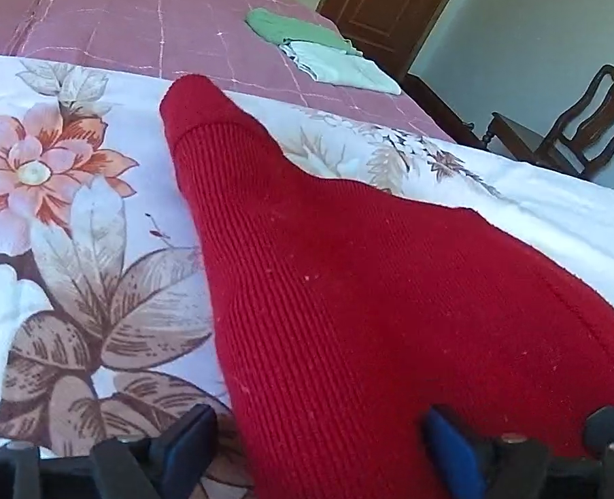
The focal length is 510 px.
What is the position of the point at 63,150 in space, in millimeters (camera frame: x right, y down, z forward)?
(-112, -47, 211)

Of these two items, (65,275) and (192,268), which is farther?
(192,268)

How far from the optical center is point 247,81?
0.968 meters

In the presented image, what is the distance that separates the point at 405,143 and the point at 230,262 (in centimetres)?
24.1

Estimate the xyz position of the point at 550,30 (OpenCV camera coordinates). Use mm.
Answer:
(1313, -1236, 2365)

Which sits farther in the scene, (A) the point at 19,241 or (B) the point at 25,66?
(B) the point at 25,66

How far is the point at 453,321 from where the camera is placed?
0.183 metres

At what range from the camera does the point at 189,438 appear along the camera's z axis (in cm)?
10.7

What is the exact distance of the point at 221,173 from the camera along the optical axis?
0.640ft

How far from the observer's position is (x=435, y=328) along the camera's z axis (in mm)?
176

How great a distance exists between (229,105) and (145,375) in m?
0.134

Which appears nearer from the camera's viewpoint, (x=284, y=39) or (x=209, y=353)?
(x=209, y=353)

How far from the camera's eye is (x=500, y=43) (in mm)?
2702

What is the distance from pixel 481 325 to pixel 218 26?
1.201 metres

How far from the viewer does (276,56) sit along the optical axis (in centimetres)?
114.1

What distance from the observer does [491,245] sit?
0.233 metres

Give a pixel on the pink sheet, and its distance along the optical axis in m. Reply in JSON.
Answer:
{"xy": [118, 7], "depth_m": 1.083}

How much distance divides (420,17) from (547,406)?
329.7 cm
